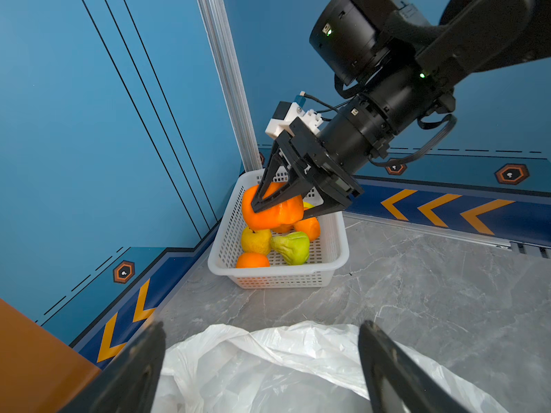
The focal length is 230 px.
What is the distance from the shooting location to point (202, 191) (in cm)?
62.1

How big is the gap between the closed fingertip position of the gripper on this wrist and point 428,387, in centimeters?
5.6

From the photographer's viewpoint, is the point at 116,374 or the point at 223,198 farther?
the point at 223,198

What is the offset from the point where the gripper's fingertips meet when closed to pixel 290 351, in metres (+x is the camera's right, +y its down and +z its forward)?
(0.021, 0.096, 0.157)

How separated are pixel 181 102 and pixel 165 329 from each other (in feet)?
1.54

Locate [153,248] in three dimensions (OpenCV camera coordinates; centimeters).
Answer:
(-28.0, 9.0, 51.6)

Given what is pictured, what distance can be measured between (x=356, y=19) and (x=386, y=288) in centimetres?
41.5

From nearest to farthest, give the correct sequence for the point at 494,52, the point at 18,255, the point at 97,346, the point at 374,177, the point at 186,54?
the point at 494,52 → the point at 18,255 → the point at 97,346 → the point at 186,54 → the point at 374,177

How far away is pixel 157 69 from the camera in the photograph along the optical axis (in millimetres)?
463

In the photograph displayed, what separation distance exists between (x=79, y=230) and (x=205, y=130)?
345 millimetres

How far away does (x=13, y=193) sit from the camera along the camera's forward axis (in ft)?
1.01

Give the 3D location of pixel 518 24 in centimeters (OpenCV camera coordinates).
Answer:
(14.1, -9.9, 14.1)

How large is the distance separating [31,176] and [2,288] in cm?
15.6

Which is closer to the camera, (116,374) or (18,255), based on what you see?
(116,374)

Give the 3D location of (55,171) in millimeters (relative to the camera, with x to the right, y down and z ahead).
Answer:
(-349, -52, 346)

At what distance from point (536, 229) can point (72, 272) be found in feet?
2.94

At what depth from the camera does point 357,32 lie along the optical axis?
0.20 m

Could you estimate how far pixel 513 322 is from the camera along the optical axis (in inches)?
14.99

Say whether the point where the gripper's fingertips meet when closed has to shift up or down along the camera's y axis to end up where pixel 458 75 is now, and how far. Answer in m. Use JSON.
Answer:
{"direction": "up", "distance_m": 0.137}

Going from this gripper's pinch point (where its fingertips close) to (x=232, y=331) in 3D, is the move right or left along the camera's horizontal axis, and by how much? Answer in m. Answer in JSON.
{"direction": "left", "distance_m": 0.041}

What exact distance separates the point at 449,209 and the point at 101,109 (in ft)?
2.47

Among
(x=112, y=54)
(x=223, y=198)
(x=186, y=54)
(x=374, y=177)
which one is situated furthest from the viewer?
(x=223, y=198)

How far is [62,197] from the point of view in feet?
1.18

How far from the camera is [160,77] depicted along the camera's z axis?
0.47 metres

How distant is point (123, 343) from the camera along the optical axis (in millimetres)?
484

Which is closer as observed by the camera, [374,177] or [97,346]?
[97,346]

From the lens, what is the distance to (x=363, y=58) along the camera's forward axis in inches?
8.10
